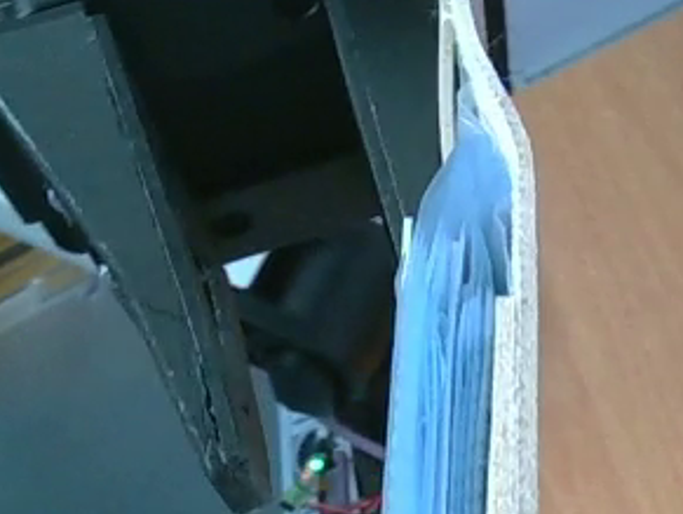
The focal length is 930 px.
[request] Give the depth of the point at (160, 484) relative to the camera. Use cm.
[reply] 61.2
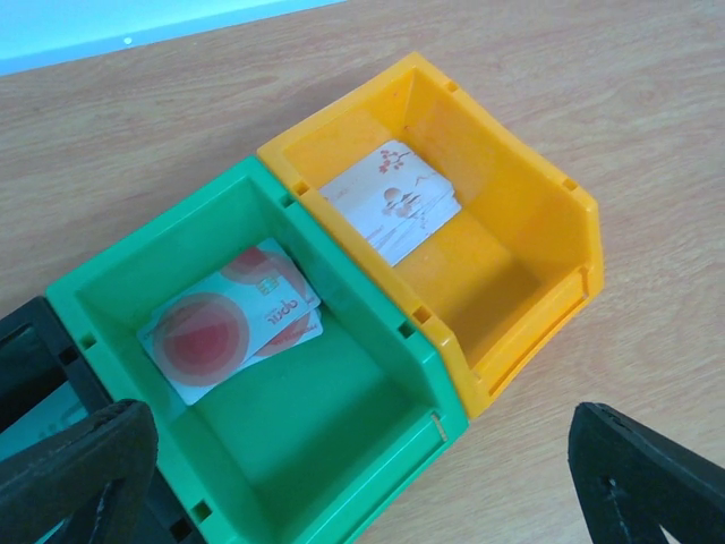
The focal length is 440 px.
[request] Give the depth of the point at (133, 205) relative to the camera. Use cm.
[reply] 30.9
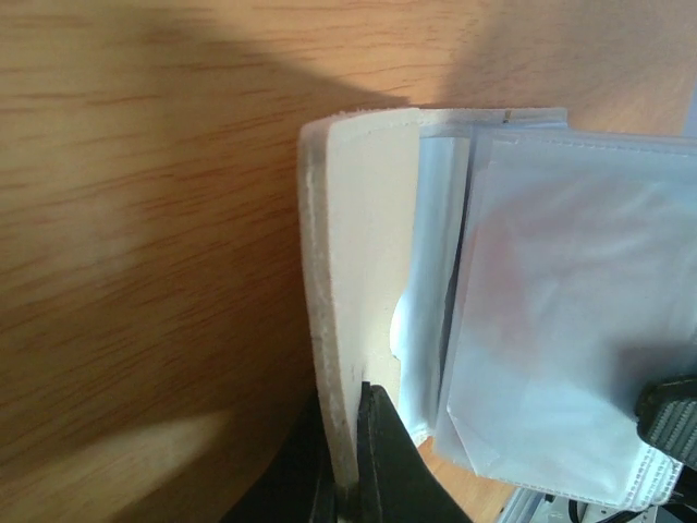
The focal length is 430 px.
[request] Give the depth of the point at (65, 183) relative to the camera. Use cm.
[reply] 4.9
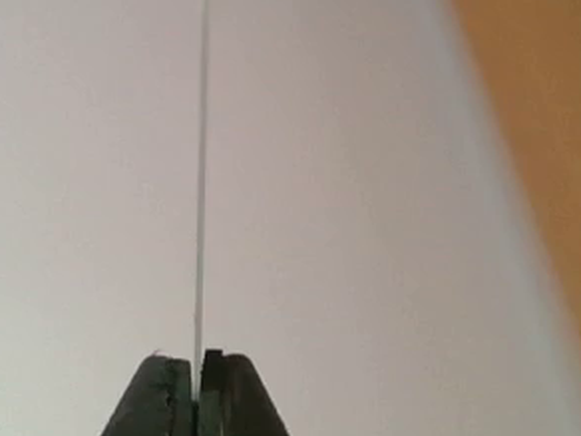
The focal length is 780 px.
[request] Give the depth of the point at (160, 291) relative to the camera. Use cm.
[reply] 70.5
